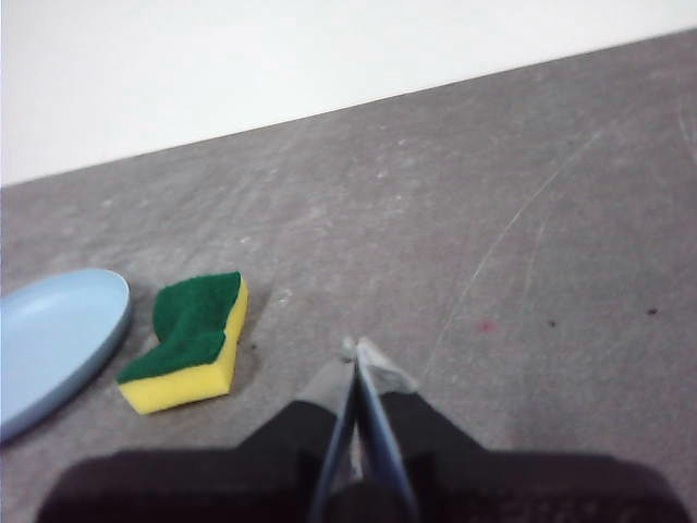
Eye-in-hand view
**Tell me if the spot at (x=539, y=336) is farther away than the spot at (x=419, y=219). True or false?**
false

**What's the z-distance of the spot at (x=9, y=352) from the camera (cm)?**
42.5 cm

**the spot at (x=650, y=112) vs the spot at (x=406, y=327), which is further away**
the spot at (x=650, y=112)

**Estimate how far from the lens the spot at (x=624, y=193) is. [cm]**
37.3 cm

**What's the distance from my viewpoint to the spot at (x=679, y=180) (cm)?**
36.8 cm

